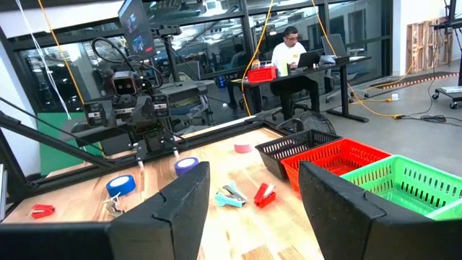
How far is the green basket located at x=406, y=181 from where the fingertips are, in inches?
14.0 inches.
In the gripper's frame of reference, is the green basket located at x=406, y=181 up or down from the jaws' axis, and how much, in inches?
5.6 inches down.
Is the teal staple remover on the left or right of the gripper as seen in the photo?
Left.
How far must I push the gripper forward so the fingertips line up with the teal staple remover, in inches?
10.2 inches.
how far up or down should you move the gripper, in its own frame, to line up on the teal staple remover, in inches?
8.3 inches down.
